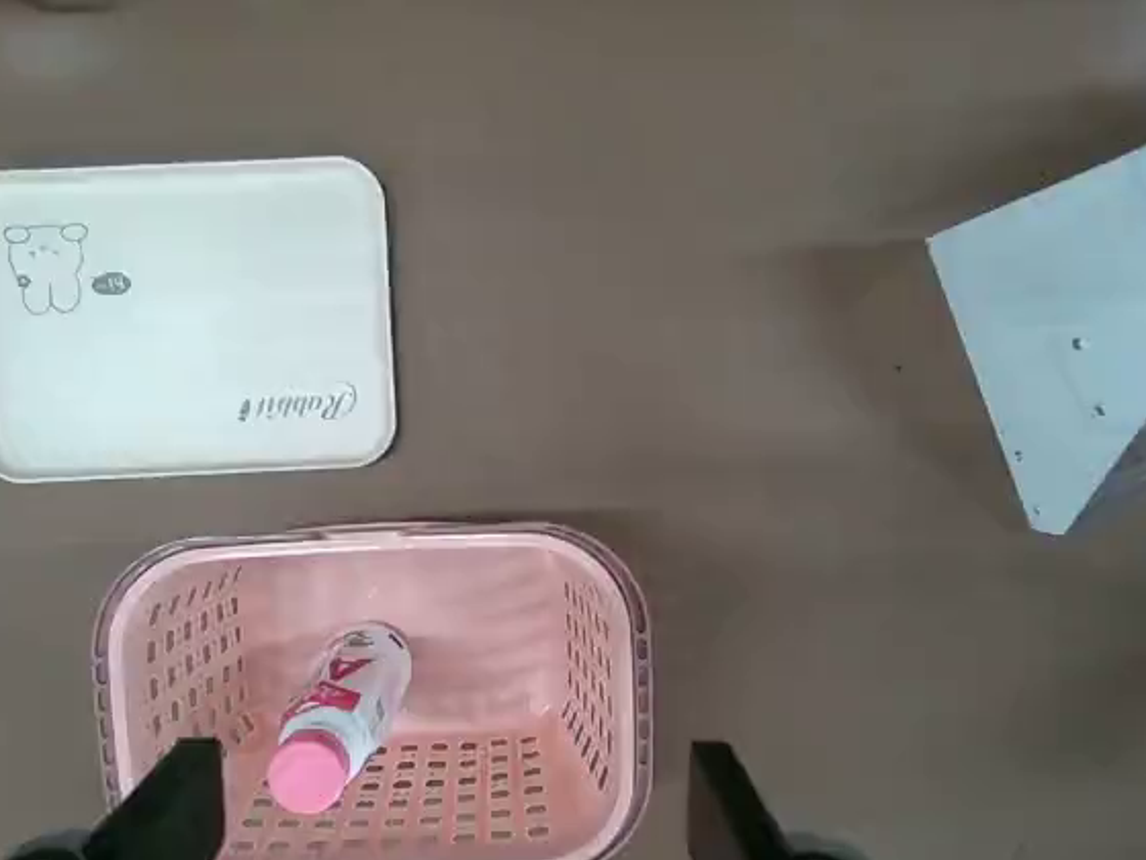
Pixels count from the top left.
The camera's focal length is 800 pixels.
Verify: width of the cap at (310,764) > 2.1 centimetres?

yes

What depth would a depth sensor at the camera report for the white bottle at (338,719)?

42 centimetres

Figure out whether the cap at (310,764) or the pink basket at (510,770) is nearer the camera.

the cap

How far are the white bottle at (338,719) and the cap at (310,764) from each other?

3 centimetres

